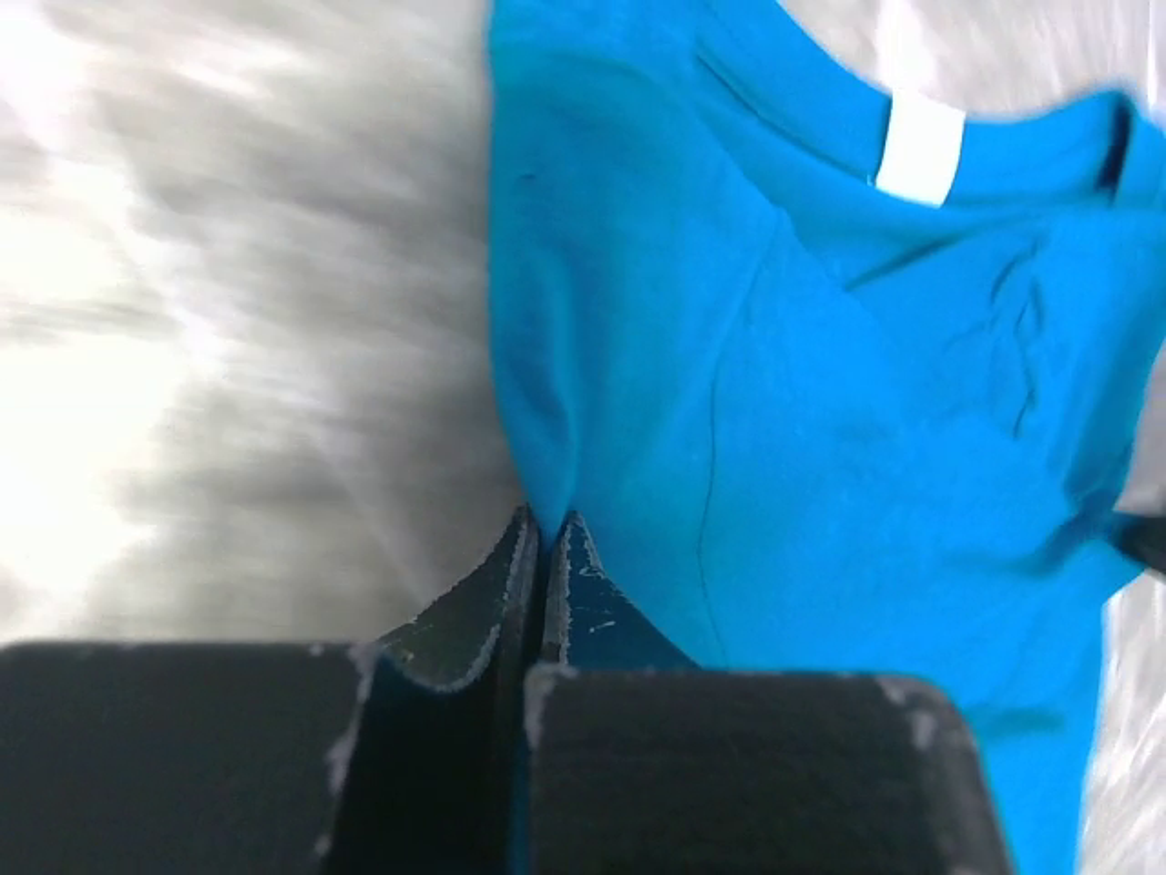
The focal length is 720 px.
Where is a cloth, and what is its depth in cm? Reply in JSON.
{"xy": [831, 409], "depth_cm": 17.8}
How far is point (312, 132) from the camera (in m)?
0.124
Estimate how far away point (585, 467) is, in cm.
15.2
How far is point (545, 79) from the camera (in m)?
0.138
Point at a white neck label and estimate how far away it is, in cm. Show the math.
Location: (924, 132)
Edges: (911, 199), (932, 101)
Size in the image = sqrt((932 - 911)**2 + (199 - 101)**2) = 100 px
Physical size ~ 2.5 cm
Distance = focal length * physical size / size in the image = 720 * 2.5 / 100 = 18.0 cm
